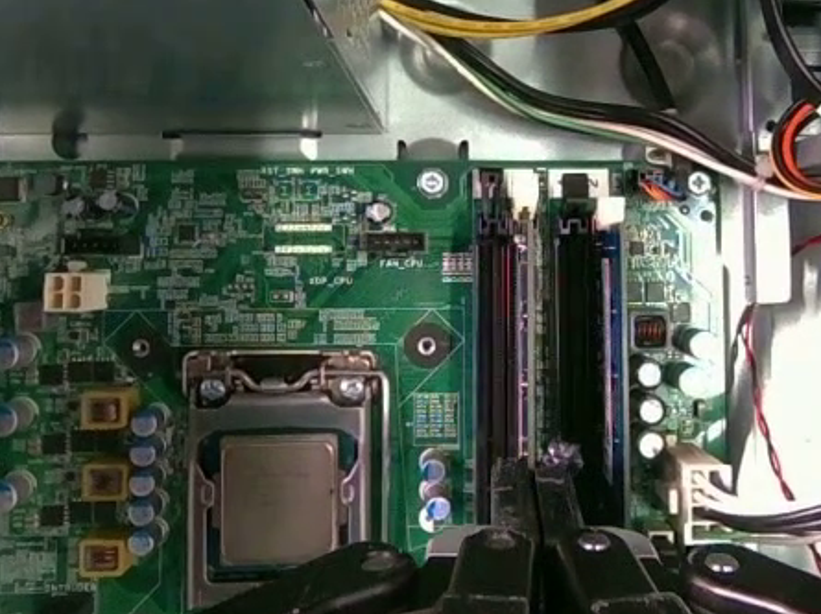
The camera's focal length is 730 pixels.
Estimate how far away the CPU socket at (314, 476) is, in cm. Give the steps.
Actual size ≈ 5.1 cm
Edge pixels: (189, 480), (388, 475)
Size in pixels = sqrt((388 - 189)^2 + (480 - 475)^2) = 199 px
Depth = focal length * actual size / size in pixels = 730 * 5.1 / 199 = 18.7 cm
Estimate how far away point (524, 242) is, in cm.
19.3
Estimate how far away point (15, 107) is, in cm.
16.8
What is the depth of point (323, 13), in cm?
10.9
